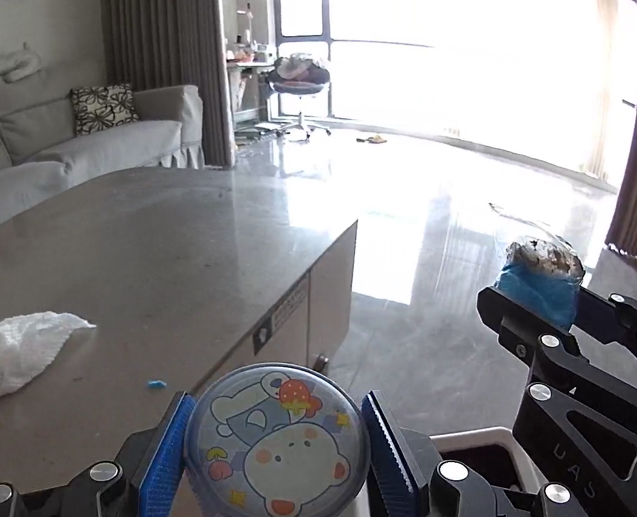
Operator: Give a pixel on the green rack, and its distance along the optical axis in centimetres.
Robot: green rack not found
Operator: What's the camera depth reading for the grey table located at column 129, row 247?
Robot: roughly 46.1 cm
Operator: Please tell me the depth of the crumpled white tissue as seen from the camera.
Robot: roughly 23.9 cm
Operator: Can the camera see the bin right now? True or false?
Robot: true
